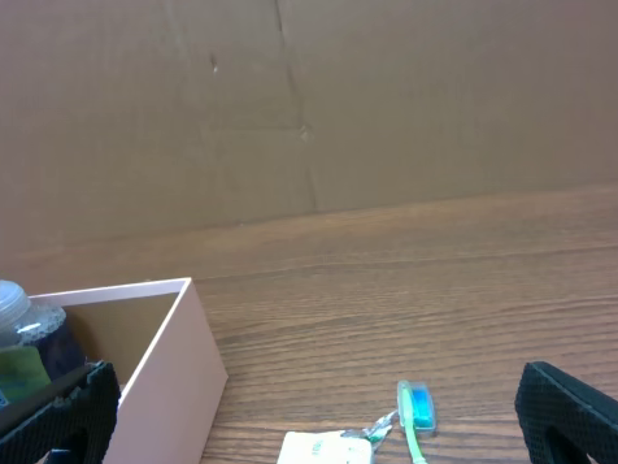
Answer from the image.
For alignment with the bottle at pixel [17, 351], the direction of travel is left.
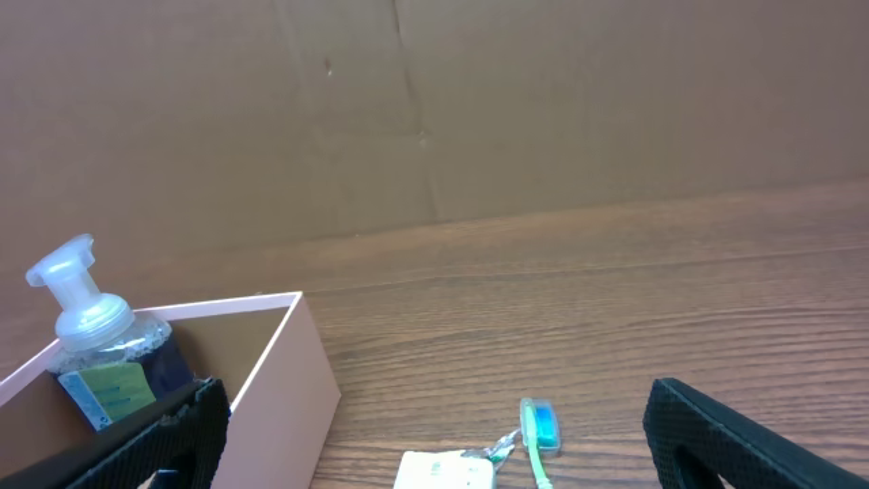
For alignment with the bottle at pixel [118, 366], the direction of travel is left.
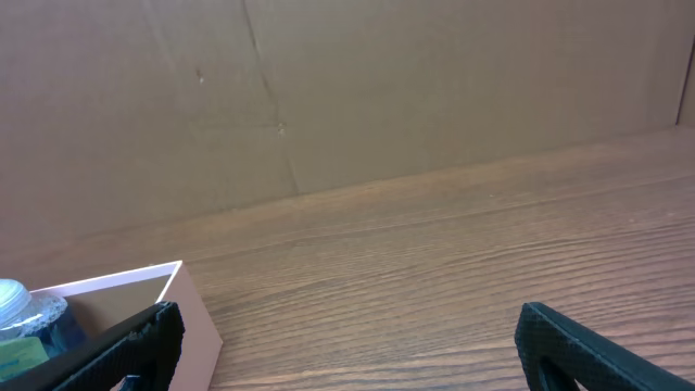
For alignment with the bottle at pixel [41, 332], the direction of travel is left.
